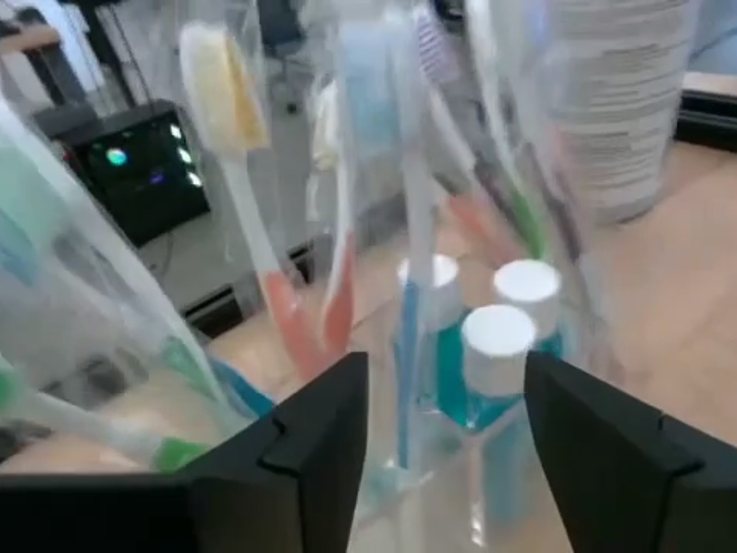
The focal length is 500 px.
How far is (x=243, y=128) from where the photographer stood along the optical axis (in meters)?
0.120

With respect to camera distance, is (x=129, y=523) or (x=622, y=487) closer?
(x=129, y=523)

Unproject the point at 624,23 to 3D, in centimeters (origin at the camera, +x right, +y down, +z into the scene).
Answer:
(13.9, -13.8, 26.2)

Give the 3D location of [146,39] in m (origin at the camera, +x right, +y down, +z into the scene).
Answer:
(-1.213, -1.301, 2.798)

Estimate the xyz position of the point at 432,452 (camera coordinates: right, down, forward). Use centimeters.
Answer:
(2.0, 5.4, 15.1)

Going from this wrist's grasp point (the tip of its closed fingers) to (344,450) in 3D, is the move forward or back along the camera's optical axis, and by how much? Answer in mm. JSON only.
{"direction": "back", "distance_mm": 28}

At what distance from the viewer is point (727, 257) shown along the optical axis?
0.292 m

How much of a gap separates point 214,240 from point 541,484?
208.6 centimetres

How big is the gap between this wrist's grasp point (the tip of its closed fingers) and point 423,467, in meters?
0.060

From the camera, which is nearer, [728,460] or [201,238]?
[728,460]

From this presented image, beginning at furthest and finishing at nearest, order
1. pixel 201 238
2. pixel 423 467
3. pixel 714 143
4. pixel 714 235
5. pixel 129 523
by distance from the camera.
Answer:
1. pixel 201 238
2. pixel 714 143
3. pixel 714 235
4. pixel 423 467
5. pixel 129 523

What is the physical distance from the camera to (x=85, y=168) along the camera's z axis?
1991 mm

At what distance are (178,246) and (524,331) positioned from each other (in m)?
2.177

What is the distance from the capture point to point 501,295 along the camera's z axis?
0.521 ft

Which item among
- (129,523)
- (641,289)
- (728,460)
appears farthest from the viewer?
(641,289)

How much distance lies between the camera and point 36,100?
2235mm

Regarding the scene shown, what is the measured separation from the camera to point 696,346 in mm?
244

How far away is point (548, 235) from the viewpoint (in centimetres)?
17.7

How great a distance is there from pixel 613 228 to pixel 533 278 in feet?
0.695

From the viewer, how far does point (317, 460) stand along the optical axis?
6.6 cm

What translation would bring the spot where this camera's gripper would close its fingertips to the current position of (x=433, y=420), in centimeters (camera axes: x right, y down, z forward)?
(0.3, 2.4, 4.2)

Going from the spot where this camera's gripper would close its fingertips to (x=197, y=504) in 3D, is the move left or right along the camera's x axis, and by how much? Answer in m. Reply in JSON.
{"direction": "left", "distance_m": 0.029}

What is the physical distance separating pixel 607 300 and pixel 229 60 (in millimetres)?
248

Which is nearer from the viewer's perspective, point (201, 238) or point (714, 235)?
point (714, 235)

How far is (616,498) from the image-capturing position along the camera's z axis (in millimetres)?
68

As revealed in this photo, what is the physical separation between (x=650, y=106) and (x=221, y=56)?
276mm

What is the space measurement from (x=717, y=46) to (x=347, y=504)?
360.4 cm
